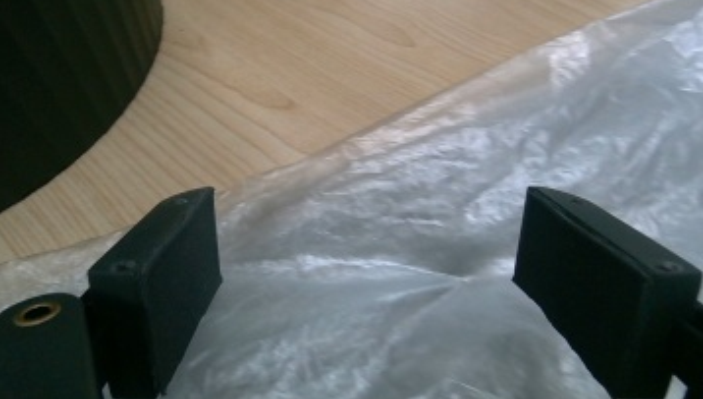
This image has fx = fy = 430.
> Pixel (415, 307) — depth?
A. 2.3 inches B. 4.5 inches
B.
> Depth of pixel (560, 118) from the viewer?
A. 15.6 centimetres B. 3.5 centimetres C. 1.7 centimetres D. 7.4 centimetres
A.
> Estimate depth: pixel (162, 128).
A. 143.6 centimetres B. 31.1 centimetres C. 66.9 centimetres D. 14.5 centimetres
D.
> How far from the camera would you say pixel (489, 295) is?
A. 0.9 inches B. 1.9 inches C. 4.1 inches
C.
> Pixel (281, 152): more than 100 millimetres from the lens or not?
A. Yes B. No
A.
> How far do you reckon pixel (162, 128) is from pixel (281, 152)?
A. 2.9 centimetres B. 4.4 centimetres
B.
